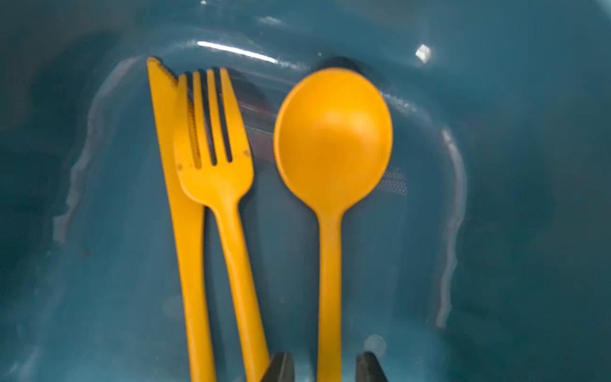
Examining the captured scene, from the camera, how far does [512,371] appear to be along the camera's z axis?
8.8 cm

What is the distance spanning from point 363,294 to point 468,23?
0.285 ft

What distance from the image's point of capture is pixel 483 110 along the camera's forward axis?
0.331 ft

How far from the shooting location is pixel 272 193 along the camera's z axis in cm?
11.8

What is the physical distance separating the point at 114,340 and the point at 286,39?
109 mm

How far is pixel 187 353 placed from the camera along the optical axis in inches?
4.22

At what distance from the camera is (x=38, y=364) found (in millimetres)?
103

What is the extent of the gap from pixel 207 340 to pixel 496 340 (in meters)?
0.092

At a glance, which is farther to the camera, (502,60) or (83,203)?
(83,203)

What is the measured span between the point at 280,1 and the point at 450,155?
79 mm

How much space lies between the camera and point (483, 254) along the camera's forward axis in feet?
0.346

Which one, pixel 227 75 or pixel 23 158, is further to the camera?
pixel 227 75

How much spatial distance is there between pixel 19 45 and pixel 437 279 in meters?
0.141

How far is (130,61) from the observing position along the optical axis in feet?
0.366

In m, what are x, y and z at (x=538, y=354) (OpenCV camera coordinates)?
(0.063, 0.041, 0.082)

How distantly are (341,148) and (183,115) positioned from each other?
5.3cm

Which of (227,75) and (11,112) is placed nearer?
(11,112)

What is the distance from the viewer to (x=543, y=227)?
87mm

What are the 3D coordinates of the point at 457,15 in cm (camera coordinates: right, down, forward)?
(4.1, -4.4, 8.3)

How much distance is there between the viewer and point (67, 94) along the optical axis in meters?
0.098

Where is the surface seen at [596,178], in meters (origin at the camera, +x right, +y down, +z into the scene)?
(0.072, -0.003, 0.074)
